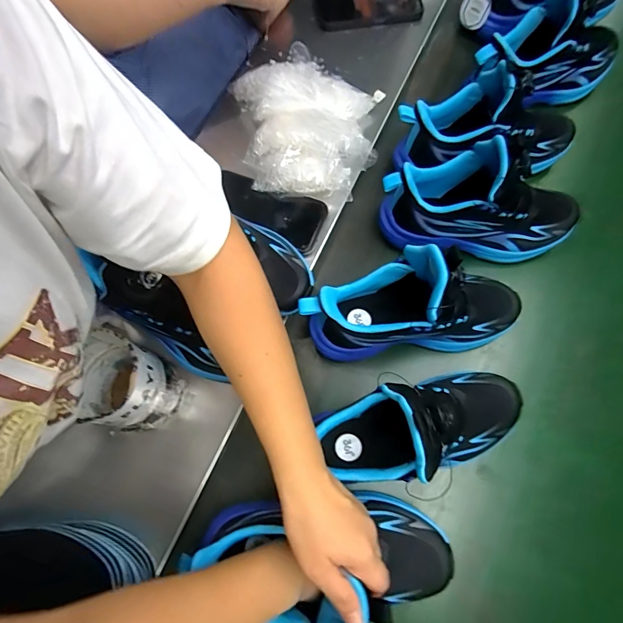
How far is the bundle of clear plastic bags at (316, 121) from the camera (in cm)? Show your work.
Edges: (300, 42), (300, 196)
Physical size parallel to the image plane ≈ 20.6 cm
Size in the image = 196 - 42 = 154 px
Focal length ≈ 400 px
Depth = focal length * physical size / size in the image = 400 * 20.6 / 154 = 53.5 cm
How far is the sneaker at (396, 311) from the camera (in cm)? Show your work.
Edges: (299, 312), (516, 292)
Physical size parallel to the image plane ≈ 23.2 cm
Size in the image = sqrt((516 - 299)^2 + (312 - 292)^2) = 218 px
Depth = focal length * physical size / size in the image = 400 * 23.2 / 218 = 42.6 cm
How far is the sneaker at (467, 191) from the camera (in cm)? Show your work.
Edges: (396, 247), (569, 195)
Physical size parallel to the image plane ≈ 21.3 cm
Size in the image = sqrt((569 - 396)^2 + (247 - 195)^2) = 181 px
Depth = focal length * physical size / size in the image = 400 * 21.3 / 181 = 47.1 cm
